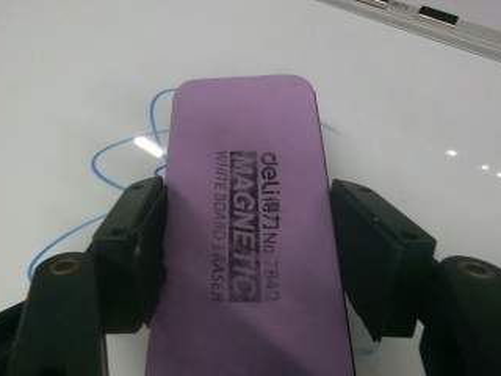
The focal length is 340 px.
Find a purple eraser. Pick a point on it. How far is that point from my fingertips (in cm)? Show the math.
Where the fingertips would meet: pixel (239, 207), depth ≈ 11.2 cm
Purple eraser: pixel (251, 317), depth ≈ 7.7 cm
Forward = object depth - fingertip depth = 7.7 - 11.2 = -3.5 cm
Right of the fingertips ≈ 0.0 cm
Down from the fingertips ≈ 2.3 cm
Distance = √(forward² + right² + down²) = √((-3.5)² + 0.0² + 2.3²) = 4.2 cm
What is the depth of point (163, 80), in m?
0.162
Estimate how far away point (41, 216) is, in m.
0.135
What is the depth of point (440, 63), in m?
0.157
